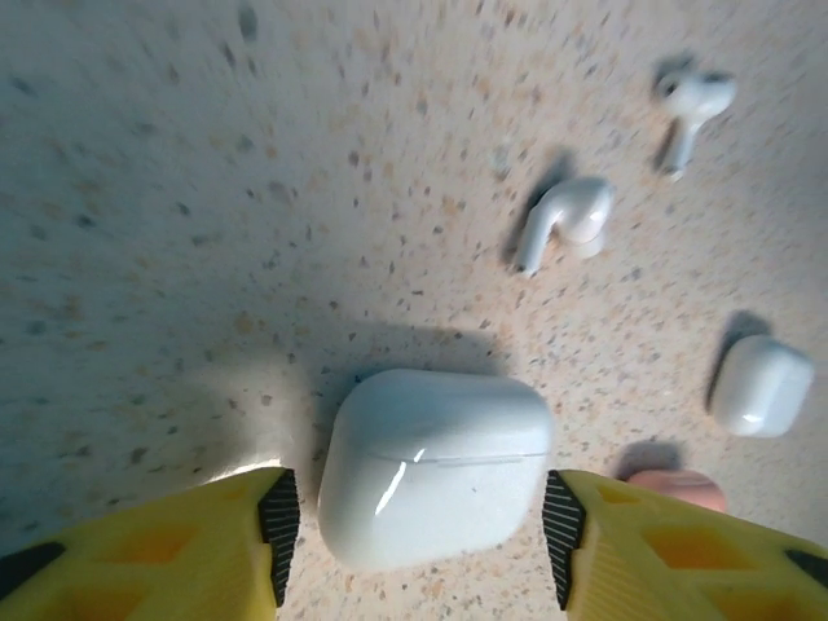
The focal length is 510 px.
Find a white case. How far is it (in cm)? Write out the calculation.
Location: (435, 466)
Opposite edges: (427, 562), (442, 373)
Size in pixels = √((442 − 427)² + (562 − 373)²) = 190 px
Actual size ≈ 4.2 cm
Depth = focal length × actual size ÷ size in pixels = 510 × 4.2 ÷ 190 = 11.3 cm
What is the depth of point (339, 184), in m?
0.100
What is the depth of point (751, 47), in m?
0.179
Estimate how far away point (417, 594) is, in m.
0.140
